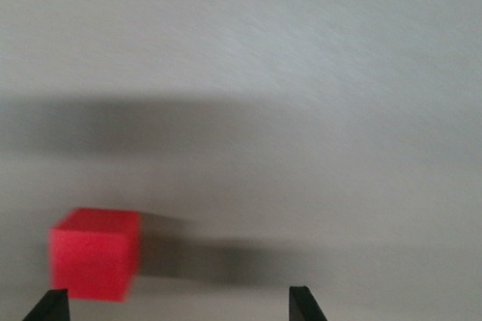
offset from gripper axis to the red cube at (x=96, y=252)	left: 40 mm, then up: 14 mm
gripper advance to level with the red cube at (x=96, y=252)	13 mm
